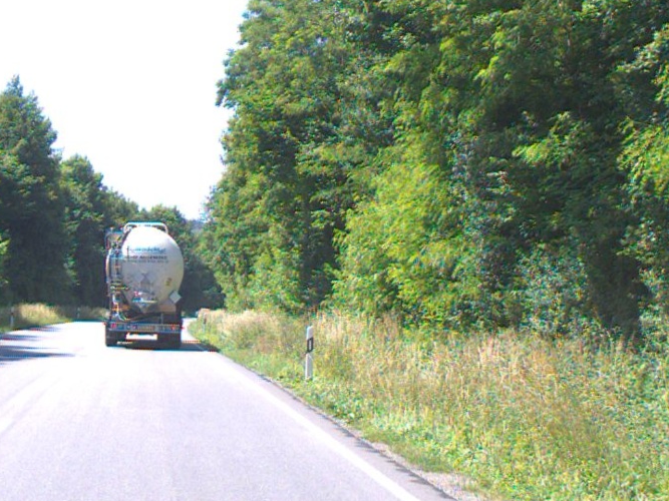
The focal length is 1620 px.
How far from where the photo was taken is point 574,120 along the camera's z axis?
2729 cm

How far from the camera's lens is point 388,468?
1509cm

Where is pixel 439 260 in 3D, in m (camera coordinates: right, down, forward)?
(2.25, 0.21, 35.30)

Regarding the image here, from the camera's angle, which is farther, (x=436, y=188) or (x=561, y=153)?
(x=436, y=188)

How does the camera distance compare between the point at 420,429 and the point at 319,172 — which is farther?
the point at 319,172

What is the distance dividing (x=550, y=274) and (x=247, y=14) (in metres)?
39.3

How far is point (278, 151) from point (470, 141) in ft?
85.2

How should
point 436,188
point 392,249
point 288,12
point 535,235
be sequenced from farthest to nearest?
1. point 288,12
2. point 392,249
3. point 436,188
4. point 535,235

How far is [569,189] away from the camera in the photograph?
28.9 metres

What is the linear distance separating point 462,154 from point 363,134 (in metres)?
17.3

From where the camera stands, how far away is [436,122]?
37971 mm

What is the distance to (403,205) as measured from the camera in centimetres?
3848

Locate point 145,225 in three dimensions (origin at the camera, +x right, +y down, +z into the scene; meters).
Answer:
(-5.98, -0.73, 50.98)

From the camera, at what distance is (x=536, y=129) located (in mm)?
31400

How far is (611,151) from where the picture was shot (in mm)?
25458

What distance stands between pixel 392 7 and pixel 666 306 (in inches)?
385

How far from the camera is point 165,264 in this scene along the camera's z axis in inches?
1999

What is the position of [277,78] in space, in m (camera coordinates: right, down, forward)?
(-2.17, -6.12, 60.59)

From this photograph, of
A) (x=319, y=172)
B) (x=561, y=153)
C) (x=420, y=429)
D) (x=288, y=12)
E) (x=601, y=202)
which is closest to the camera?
(x=420, y=429)

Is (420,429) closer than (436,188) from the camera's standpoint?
Yes

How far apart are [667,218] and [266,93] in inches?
1488

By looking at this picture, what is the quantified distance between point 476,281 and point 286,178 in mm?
28014

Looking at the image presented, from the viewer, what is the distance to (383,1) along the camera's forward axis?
36514mm
